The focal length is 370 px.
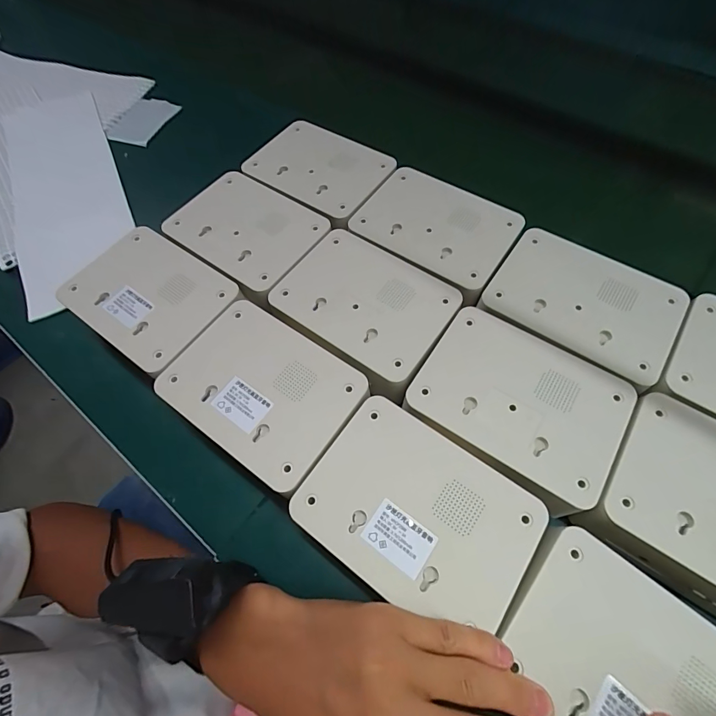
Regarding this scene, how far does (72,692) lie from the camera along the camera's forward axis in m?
0.24

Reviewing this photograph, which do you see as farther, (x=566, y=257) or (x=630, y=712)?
(x=566, y=257)

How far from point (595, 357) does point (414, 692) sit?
0.24 m

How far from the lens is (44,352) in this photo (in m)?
0.36

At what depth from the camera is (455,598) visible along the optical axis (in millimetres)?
217

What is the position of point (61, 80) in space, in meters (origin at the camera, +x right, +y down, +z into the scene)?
(-0.429, -0.402, 0.537)

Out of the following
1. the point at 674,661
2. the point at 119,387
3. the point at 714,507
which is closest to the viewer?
the point at 674,661

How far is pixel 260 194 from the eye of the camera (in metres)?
0.36

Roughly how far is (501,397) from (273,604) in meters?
0.20

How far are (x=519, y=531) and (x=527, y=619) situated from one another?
45 mm

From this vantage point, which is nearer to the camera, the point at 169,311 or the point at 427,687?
the point at 427,687

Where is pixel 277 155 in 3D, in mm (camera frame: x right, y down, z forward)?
(-86, -217, 398)

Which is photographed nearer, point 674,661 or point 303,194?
point 674,661

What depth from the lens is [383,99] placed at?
666mm

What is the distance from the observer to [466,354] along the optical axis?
0.28 m

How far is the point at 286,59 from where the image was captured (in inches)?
22.40

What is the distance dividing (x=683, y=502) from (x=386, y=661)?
20.5 centimetres

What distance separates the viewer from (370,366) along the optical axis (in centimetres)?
28.1

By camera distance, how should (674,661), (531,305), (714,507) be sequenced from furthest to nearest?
(531,305) → (714,507) → (674,661)

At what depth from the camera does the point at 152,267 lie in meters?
0.33

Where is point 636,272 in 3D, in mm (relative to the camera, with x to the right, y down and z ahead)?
(231, -71, 307)

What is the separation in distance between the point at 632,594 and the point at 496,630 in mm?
82

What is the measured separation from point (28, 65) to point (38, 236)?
0.26 meters
